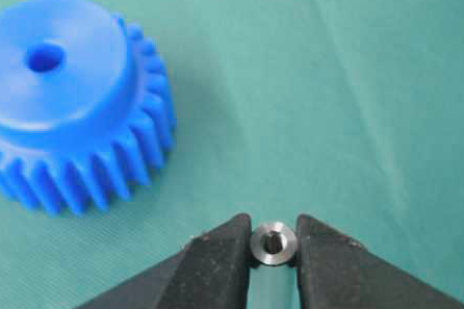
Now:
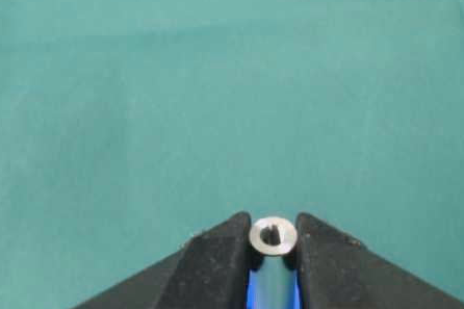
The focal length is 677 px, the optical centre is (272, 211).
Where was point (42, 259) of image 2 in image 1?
out of view
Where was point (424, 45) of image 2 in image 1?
out of view
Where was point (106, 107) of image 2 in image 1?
out of view
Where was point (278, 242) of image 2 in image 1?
moved
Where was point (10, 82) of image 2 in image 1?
out of view
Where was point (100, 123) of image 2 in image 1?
out of view
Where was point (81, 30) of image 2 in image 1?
out of view
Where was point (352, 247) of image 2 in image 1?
on the gripper
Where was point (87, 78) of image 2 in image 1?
out of view
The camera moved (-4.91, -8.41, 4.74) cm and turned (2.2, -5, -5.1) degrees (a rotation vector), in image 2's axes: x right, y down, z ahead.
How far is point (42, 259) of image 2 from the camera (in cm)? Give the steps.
Same point in image 1: out of view, so can't triangulate
Estimated depth ~ 26.1 cm
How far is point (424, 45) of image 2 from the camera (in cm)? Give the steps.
Same point in image 1: out of view, so can't triangulate
Estimated depth ~ 31.0 cm
